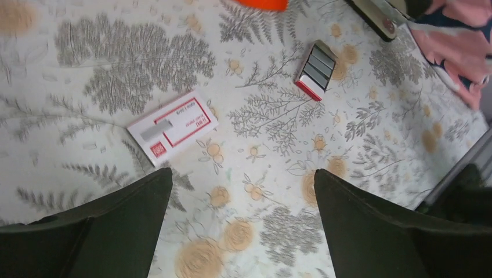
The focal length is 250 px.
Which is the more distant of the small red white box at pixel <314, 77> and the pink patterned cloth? Looks like the pink patterned cloth.
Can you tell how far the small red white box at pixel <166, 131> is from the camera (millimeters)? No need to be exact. About 209mm from the camera.
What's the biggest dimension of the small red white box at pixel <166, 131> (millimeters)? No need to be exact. Somewhere around 66mm.
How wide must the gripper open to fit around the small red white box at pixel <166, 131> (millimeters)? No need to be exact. Roughly 39mm.
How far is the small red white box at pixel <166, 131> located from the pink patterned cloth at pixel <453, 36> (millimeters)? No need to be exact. roughly 493mm
